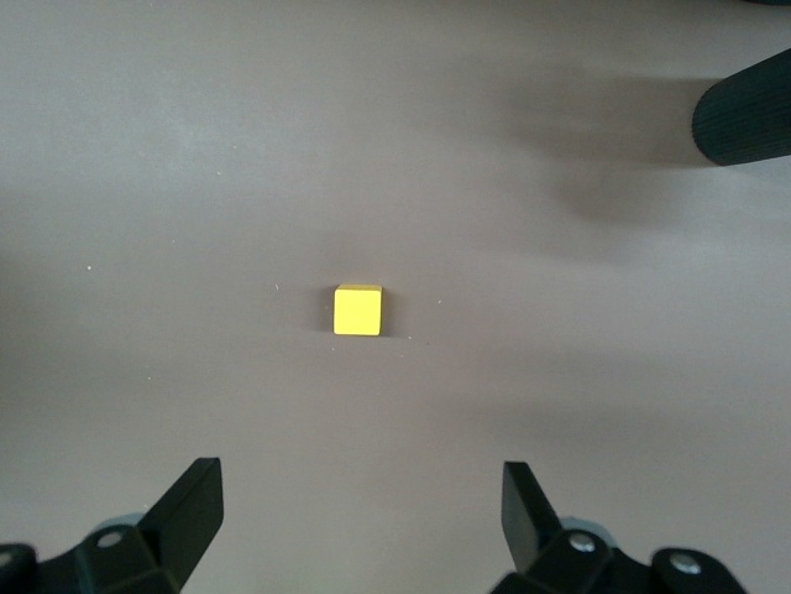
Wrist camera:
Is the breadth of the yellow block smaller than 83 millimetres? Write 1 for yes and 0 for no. 1
